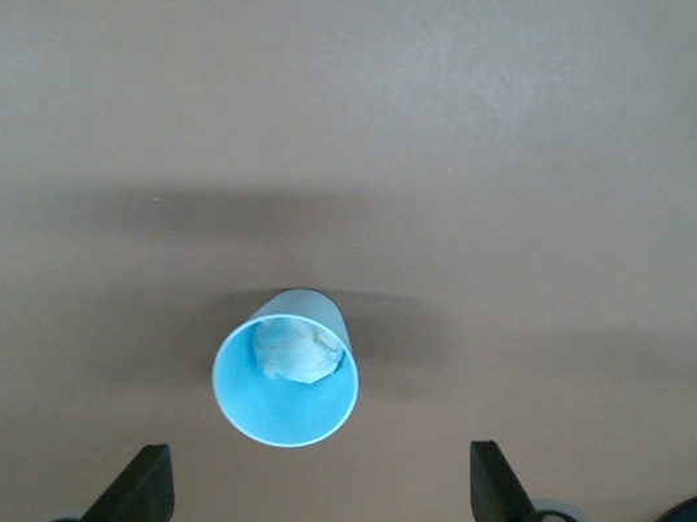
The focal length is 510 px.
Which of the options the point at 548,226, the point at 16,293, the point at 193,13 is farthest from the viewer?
the point at 16,293

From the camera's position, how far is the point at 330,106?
30.4 cm

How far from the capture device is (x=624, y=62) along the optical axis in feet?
0.957

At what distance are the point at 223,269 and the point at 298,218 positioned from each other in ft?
0.197

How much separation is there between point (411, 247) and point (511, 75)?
11.8 centimetres

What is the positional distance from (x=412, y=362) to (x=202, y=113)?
8.20 inches

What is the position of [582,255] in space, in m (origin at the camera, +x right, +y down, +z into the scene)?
(0.149, -0.004, 0.320)

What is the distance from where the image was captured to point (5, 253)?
1.095 ft

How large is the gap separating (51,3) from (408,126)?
220mm

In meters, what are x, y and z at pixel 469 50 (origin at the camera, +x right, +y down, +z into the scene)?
(0.070, -0.122, 0.293)

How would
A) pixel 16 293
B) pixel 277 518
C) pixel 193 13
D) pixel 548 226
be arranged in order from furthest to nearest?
pixel 277 518 → pixel 16 293 → pixel 548 226 → pixel 193 13

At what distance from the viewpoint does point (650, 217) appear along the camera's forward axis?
31.2 cm

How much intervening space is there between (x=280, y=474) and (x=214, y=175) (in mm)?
217

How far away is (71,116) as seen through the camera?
0.311 m

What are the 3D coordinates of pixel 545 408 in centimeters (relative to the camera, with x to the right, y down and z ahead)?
(13.6, 10.2, 34.7)

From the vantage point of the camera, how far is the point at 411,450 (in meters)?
0.359

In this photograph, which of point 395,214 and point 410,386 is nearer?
point 395,214

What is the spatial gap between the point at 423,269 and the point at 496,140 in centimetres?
9.1

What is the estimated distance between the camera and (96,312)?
1.121 feet

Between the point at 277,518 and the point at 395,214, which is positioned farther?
the point at 277,518

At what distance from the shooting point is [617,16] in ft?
0.938

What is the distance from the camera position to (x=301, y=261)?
32.8 cm

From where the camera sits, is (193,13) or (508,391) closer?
(193,13)
